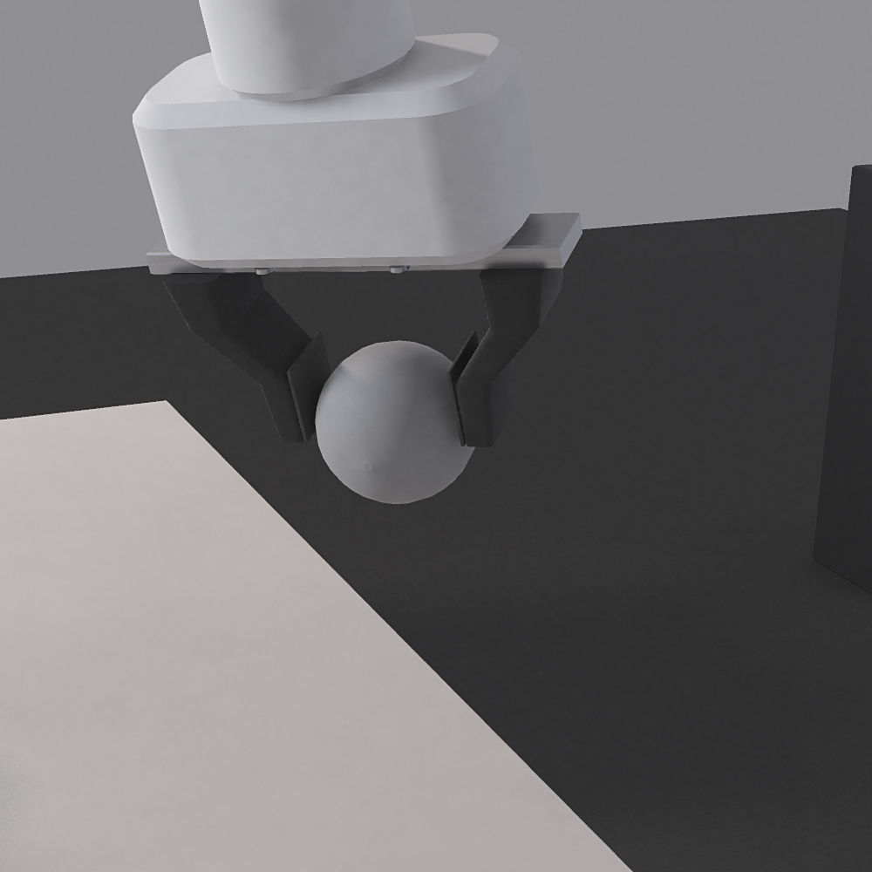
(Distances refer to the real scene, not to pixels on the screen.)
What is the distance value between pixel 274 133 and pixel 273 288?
4649 mm

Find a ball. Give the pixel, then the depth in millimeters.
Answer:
[391,423], 412 millimeters

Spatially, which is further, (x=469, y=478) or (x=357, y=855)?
(x=469, y=478)

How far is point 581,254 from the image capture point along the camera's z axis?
17.980 feet

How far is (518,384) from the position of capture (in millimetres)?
4138

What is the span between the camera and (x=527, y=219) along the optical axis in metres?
0.395

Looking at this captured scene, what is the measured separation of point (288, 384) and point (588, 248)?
519.2 centimetres

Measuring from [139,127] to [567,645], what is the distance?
96.86 inches

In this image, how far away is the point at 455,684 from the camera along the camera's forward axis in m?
2.656

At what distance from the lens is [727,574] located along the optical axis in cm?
308.2

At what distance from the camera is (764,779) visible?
2405 millimetres

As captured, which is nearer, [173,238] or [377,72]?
[377,72]

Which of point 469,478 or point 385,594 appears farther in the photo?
point 469,478

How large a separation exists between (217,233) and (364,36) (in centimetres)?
6.0

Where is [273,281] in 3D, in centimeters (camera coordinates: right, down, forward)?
(-48.5, -46.2, 506.4)

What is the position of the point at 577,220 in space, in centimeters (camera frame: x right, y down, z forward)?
(3.3, -5.0, 39.2)

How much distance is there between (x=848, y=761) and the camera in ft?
8.056

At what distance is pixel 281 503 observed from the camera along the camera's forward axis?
3.367 meters
